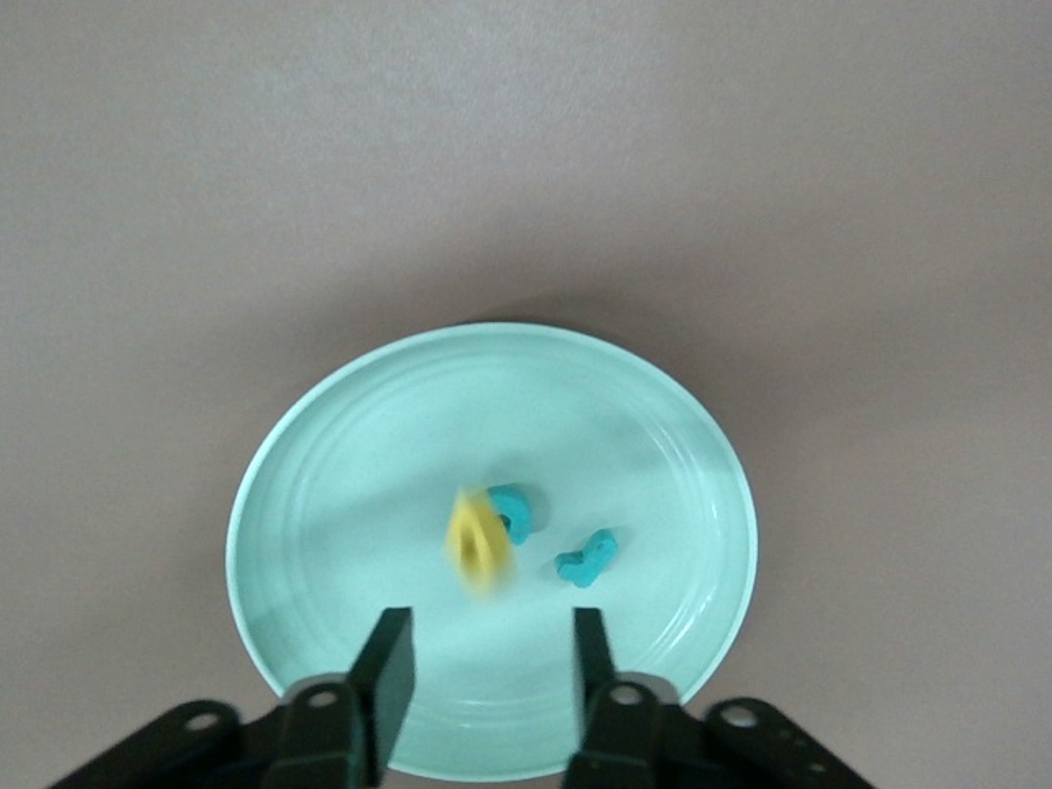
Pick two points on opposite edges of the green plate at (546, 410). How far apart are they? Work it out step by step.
True size ≈ 19.3 cm
Opposite edges: (266, 674), (713, 420)
Apparent size = √((713 − 266)² + (674 − 420)²) = 514 px
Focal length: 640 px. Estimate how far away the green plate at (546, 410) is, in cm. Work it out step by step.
Depth = focal length × true size / apparent size = 640 × 19.3 / 514 = 24.0 cm
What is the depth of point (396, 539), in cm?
25.2
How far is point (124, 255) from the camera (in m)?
0.216
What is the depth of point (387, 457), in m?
0.241
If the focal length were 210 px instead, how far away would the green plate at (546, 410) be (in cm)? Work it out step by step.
Depth = focal length × true size / apparent size = 210 × 19.3 / 514 = 7.9 cm
